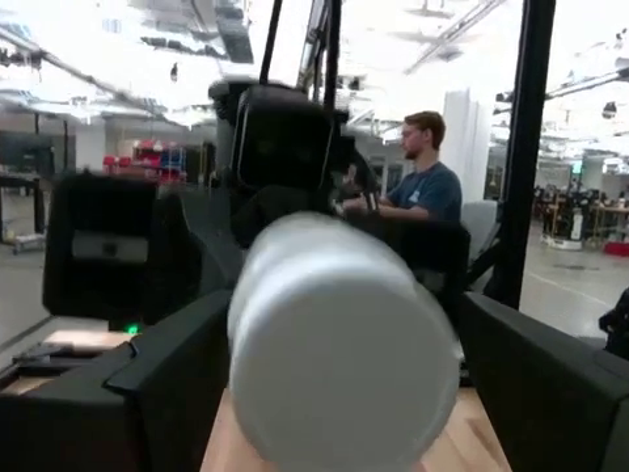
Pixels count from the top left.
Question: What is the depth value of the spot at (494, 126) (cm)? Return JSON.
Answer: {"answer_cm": 429.8}

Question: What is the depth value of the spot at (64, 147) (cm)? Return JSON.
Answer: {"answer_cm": 523.0}

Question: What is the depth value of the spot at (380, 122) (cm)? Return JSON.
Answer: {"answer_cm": 491.6}

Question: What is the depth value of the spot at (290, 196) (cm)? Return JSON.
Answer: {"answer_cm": 20.8}

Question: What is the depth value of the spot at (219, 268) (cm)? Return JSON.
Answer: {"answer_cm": 16.1}

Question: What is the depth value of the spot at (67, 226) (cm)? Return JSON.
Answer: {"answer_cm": 17.1}

